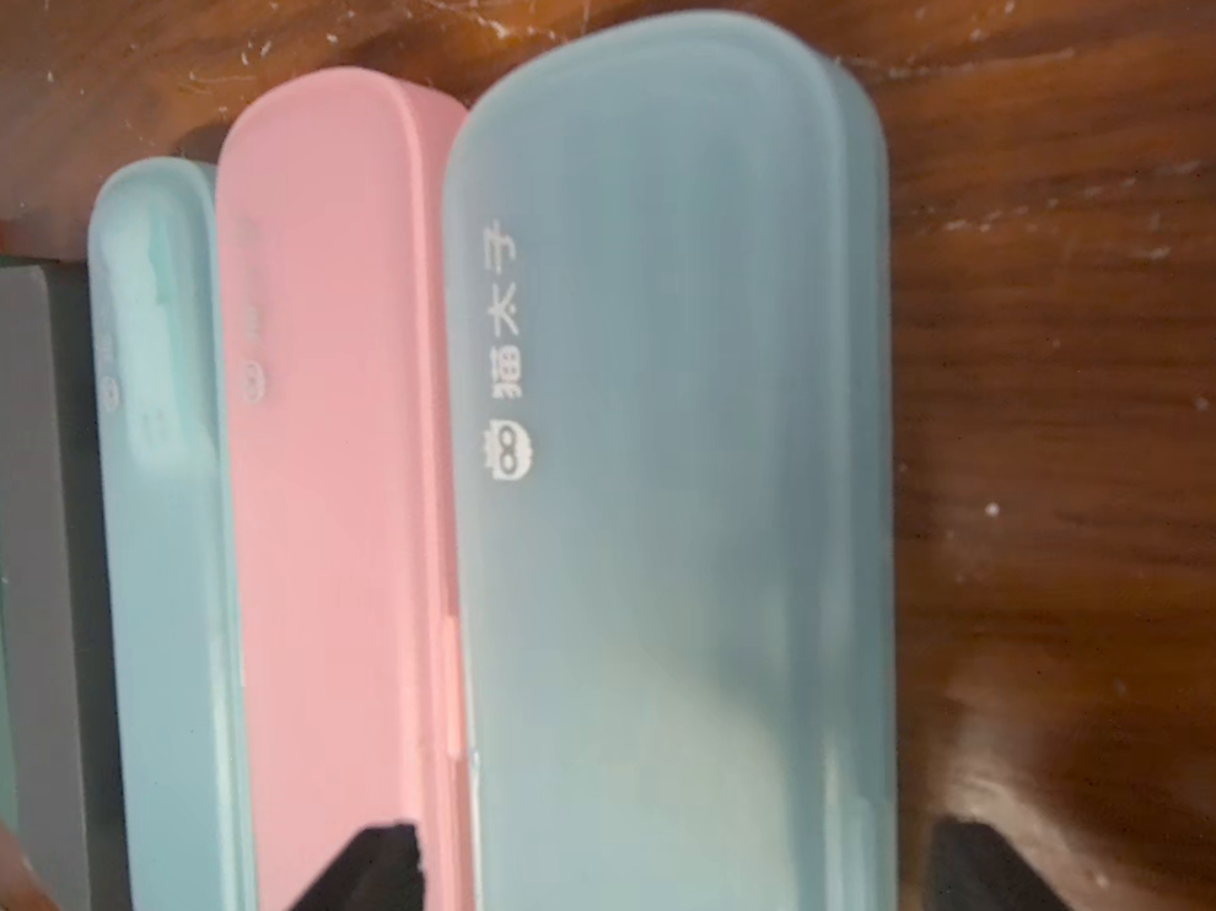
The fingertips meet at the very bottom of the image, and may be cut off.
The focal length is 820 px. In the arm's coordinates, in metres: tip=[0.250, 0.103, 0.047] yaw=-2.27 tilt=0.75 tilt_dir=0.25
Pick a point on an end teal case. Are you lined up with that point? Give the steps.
End teal case: pixel (672, 434)
Going straight down, the gripper lands at: (768, 811)
Offset right in the image ≈ -0.016 m
Offset up in the image ≈ 0.047 m
Image right, in the arm's axes = (cos(yaw), sin(yaw)) = (cos(-2.27), sin(-2.27)) = (-0.644, -0.765)
Image up, in the arm's axes = (-sin(yaw), cos(yaw)) = (0.765, -0.644)
Move = offset right × image right + offset up × image up = -0.016 × (-0.644, -0.765) + 0.047 × (0.765, -0.644) = (0.046, -0.018) m
New position = tip + move = (0.250, 0.103) + (0.046, -0.018) = (0.296, 0.085) m
Distance to move = √(0.046² + (-0.018)²) = 0.049 m
Lined up (within 0.02 m)? 0.049 ≥ 0.02, so no
